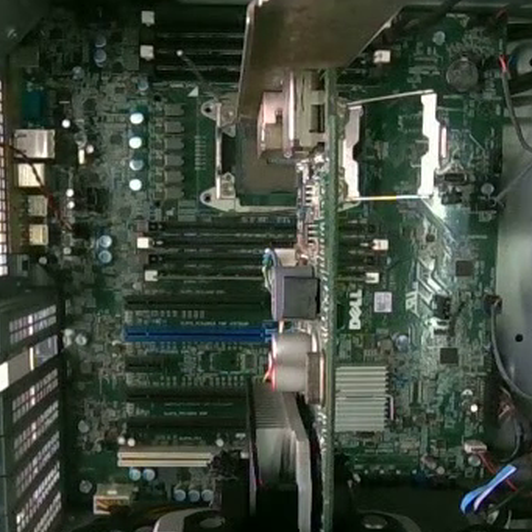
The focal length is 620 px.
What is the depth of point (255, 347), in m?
0.407
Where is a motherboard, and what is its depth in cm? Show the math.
Pixel: (158, 259)
Endpoints: (35, 262), (494, 252)
Size in the image = sqrt((494 - 35)^2 + (262 - 252)^2) = 459 px
True size ≈ 29.8 cm
Distance = focal length * true size / size in the image = 620 * 29.8 / 459 = 40.3 cm
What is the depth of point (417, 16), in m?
0.377
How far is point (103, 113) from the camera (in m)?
0.390
